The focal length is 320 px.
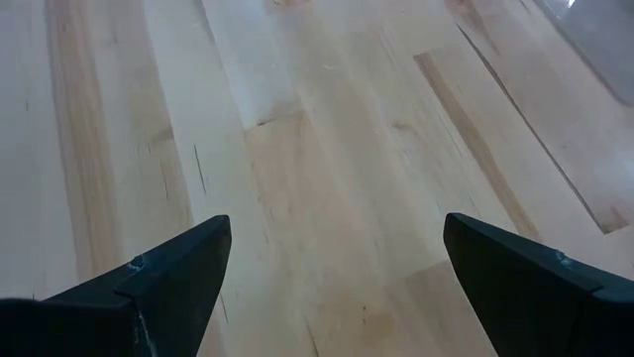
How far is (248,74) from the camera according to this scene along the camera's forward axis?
0.764 ft

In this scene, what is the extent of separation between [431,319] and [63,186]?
238 millimetres

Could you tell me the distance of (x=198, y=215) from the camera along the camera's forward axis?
0.198 m

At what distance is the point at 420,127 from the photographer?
0.696ft

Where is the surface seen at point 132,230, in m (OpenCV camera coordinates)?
(-0.110, 0.032, 0.196)

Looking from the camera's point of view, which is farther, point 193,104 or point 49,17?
point 49,17

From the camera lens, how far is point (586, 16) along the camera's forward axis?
9.37 inches

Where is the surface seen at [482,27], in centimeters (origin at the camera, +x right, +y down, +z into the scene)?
(12.7, -11.2, 23.9)

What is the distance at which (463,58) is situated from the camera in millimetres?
230

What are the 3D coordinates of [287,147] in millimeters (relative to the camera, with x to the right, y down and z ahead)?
(-16, -20, 211)

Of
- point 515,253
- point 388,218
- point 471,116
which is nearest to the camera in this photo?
point 515,253

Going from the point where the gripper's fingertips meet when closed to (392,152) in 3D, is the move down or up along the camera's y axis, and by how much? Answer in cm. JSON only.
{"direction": "up", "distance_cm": 3.5}

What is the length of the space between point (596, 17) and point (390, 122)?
0.180 metres

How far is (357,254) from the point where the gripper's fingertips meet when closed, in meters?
0.082

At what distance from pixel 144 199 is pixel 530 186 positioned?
0.239 m

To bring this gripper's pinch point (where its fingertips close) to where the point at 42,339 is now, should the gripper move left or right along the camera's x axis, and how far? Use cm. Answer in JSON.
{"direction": "left", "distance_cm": 4.5}

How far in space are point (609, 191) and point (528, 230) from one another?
0.188 feet

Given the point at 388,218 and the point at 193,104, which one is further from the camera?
the point at 193,104

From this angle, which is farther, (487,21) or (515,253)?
(487,21)

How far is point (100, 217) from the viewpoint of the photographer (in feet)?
0.655

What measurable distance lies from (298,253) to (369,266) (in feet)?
0.133

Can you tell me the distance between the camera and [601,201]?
7.48 inches

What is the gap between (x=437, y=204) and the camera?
7.63 inches

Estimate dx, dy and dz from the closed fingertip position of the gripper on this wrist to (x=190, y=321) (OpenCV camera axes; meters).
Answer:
(-0.041, 0.017, -0.030)

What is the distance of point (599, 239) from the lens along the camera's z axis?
0.183 meters

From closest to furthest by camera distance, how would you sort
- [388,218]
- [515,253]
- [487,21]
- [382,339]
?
[515,253]
[382,339]
[388,218]
[487,21]

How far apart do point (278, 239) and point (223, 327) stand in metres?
0.056
